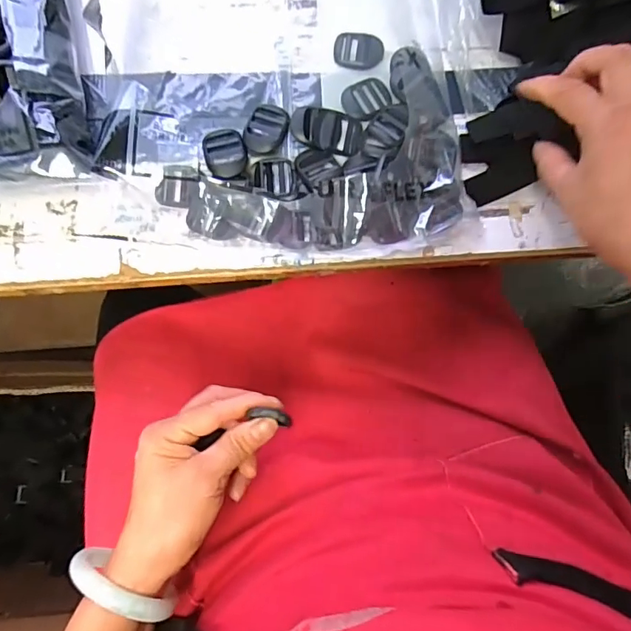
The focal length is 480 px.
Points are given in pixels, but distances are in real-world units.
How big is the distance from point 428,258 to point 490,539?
0.200 metres

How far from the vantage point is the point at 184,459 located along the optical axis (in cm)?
30.0

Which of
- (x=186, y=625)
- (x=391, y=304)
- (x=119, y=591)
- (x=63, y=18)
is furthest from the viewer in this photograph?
(x=391, y=304)

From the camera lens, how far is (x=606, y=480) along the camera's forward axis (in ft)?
1.208

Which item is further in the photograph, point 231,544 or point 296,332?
point 296,332

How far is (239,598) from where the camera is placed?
1.012 feet

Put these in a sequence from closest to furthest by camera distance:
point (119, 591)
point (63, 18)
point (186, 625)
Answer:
1. point (119, 591)
2. point (186, 625)
3. point (63, 18)

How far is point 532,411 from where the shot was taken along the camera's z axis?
0.388 meters

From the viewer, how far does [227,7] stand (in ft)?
1.283

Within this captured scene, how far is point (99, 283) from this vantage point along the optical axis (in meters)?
0.355

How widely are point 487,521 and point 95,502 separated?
31.5 centimetres

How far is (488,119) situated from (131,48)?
0.284 meters

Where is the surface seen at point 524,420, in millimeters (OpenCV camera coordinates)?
(169, 85, 385)

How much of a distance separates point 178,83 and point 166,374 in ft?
0.789

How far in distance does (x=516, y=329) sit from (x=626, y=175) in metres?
0.198

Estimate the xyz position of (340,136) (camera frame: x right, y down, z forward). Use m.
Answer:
(0.020, -0.140, 0.372)

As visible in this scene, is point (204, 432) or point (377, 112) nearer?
point (204, 432)

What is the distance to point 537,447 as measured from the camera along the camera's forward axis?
0.377m

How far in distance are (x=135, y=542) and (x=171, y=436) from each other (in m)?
0.063

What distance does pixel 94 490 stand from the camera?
1.341ft

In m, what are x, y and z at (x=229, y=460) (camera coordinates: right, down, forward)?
(-0.056, 0.094, 0.309)

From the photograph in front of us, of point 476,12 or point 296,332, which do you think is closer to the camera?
point 476,12

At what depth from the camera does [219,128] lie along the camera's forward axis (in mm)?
369
